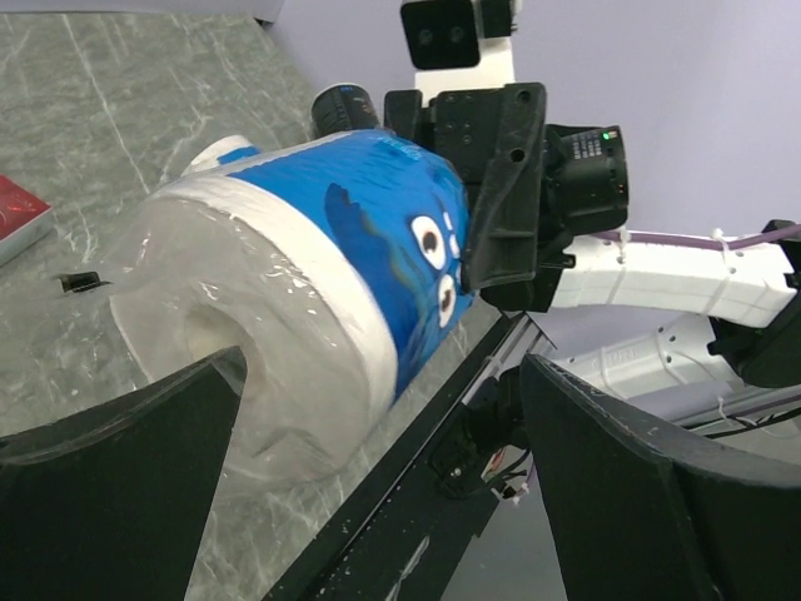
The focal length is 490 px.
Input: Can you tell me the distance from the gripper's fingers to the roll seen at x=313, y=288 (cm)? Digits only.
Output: 3.4
